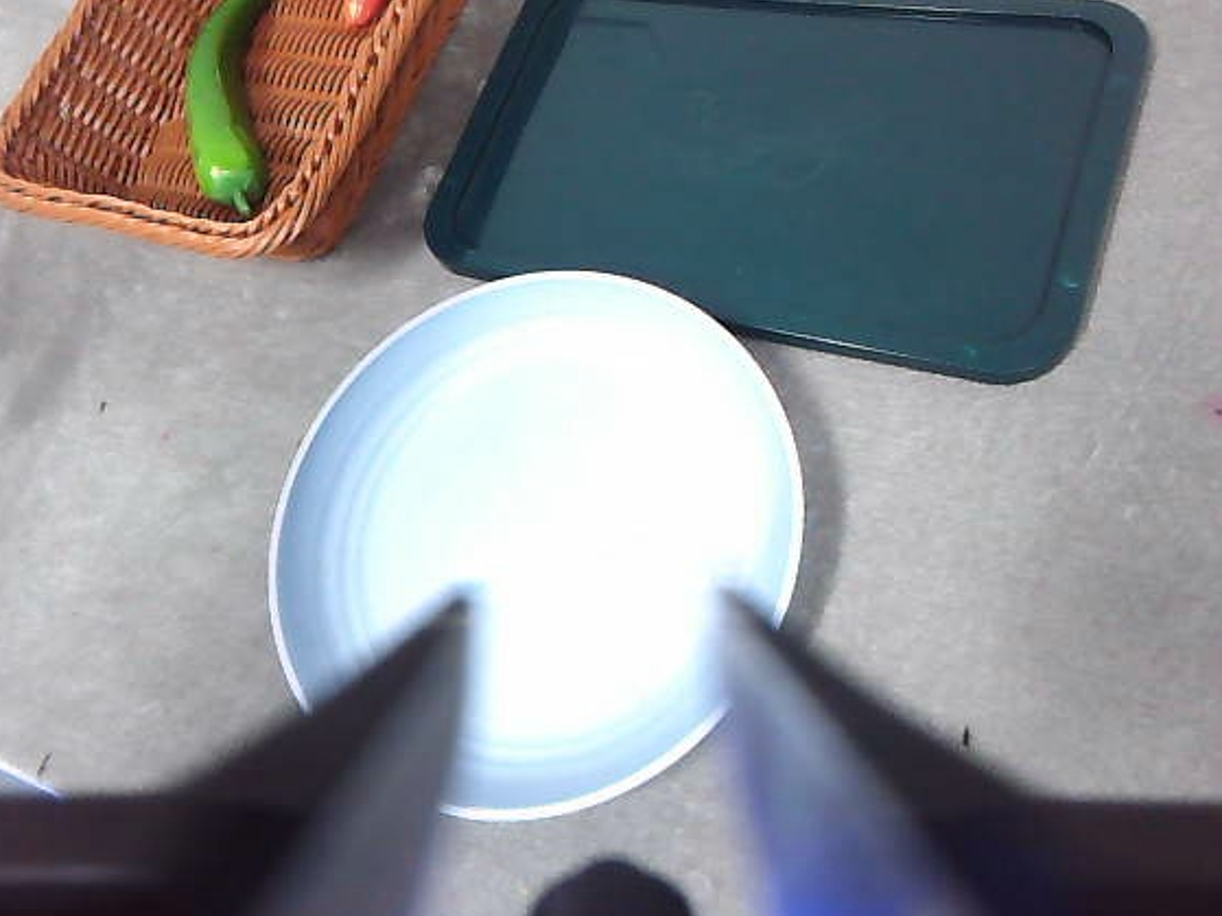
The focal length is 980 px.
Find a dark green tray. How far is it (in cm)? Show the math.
Position in the image: (799, 156)
Edges: (487, 82), (1113, 205)
Size in the image = √((1113 − 487)² + (205 − 82)²) = 638 px
True size ≈ 27.0 cm
Distance from the camera = focal length × true size ÷ size in the image = 980 × 27.0 ÷ 638 = 41.5 cm
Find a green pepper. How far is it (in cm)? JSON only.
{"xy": [217, 101], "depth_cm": 45.5}
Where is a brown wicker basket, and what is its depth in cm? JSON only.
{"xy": [86, 114], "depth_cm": 48.2}
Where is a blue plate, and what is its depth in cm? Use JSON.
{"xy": [536, 527], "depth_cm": 37.2}
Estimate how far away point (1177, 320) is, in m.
0.332
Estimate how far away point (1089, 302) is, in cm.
34.1
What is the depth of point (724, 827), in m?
0.314
